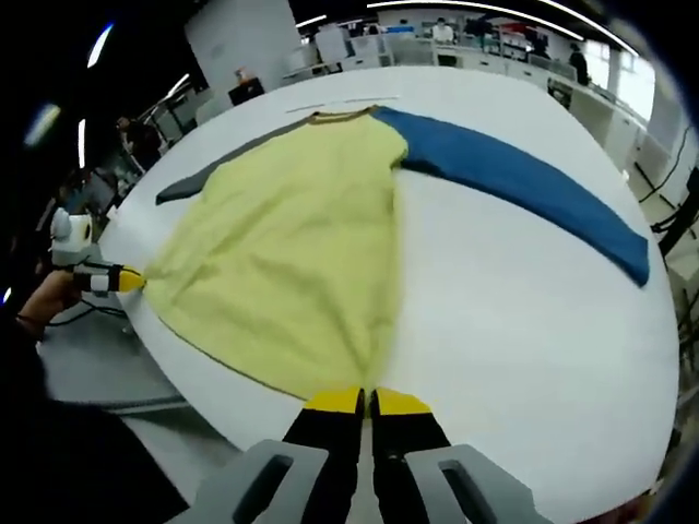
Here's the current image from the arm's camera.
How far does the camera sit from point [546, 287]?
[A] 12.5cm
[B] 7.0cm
A
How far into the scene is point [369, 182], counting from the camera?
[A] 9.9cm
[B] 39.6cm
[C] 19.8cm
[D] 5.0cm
C
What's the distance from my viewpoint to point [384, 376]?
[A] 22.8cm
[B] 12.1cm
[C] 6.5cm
B
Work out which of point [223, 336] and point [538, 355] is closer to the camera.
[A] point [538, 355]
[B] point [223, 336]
A
